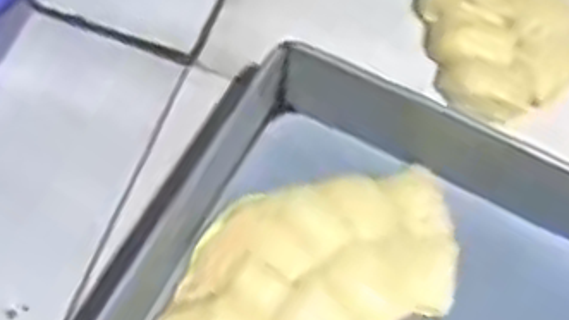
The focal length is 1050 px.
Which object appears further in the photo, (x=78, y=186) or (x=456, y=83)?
(x=456, y=83)

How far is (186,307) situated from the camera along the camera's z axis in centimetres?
56.1

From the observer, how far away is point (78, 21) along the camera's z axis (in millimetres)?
662

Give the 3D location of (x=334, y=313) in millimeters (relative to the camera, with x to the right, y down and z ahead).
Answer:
(27, 83, 575)

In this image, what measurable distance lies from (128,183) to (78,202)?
0.105 ft

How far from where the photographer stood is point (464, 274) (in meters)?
0.60

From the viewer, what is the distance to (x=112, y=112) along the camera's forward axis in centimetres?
64.3

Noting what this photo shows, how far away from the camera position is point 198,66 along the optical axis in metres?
0.66

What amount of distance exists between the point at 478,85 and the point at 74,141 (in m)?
0.25

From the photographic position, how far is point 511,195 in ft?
2.10

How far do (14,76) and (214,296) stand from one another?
19.7 centimetres

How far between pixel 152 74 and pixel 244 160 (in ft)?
0.29

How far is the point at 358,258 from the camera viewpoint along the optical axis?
591 mm

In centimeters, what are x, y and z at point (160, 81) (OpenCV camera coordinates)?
(-7.7, -4.9, 65.6)

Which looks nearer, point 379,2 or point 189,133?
point 189,133

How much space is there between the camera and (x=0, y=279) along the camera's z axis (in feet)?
1.92

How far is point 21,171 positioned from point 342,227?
0.628 ft

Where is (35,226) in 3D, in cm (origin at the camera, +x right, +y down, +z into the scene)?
(-14.3, 3.8, 59.7)

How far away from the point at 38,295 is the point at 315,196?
16.5 centimetres

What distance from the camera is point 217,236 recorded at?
59.1 cm
